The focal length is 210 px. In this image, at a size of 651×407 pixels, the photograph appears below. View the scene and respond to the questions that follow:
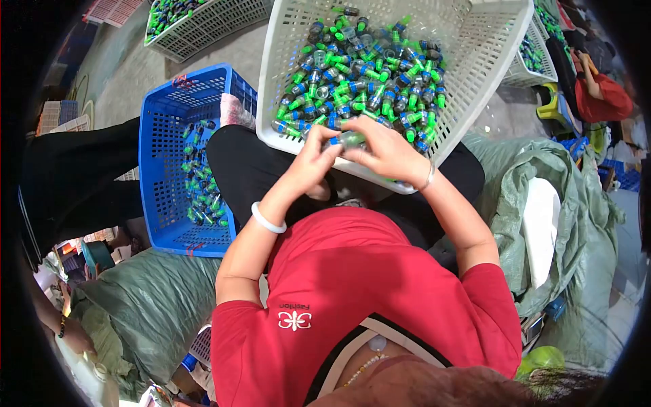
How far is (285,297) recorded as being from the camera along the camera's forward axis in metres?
0.237

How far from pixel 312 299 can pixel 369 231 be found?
0.571 ft

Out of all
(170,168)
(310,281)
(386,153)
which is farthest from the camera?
(170,168)

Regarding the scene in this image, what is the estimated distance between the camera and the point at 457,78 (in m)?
0.391

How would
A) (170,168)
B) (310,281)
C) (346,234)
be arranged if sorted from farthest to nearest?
(170,168) > (346,234) > (310,281)

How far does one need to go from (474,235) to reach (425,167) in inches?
6.20

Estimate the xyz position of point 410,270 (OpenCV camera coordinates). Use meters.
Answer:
(0.096, 0.086, 0.258)

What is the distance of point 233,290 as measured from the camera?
11.92 inches

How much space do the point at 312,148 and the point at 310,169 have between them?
1.34 inches

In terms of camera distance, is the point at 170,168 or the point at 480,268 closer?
the point at 480,268

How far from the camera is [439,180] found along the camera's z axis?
0.313 meters

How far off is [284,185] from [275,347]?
9.17 inches

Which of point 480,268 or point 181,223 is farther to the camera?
point 181,223

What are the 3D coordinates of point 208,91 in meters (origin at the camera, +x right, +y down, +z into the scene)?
(-0.525, -0.460, 0.626)

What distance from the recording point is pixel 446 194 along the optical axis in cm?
31.6

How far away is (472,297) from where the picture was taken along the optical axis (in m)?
0.221

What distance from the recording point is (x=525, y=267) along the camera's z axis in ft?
1.135

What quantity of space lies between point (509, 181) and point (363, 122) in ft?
1.134

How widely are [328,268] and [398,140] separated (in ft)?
0.704

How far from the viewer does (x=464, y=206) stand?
323mm

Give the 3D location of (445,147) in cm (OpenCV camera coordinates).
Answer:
(23.4, -12.8, 40.3)

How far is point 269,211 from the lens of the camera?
1.086 ft

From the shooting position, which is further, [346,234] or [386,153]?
[346,234]
